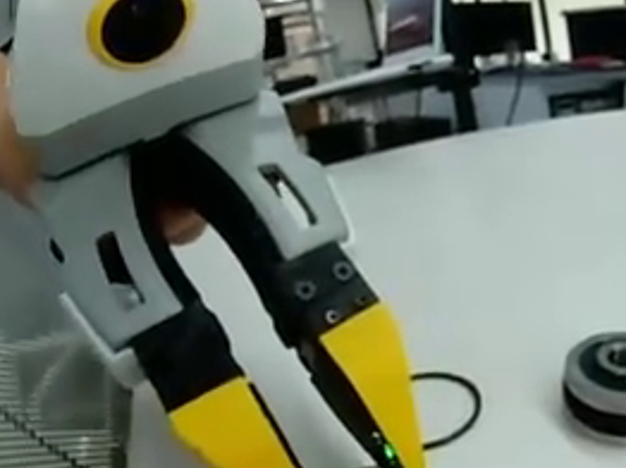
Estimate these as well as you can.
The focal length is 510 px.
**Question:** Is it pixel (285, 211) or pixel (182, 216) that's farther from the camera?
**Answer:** pixel (182, 216)

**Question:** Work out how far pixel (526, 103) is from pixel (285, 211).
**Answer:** approx. 2028 millimeters

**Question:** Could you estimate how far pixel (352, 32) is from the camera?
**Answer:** approx. 4785 millimeters

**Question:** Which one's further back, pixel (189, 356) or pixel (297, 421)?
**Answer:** pixel (297, 421)

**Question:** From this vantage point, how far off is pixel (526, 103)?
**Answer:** approx. 1894 millimeters

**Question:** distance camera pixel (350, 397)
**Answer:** approx. 123 millimeters

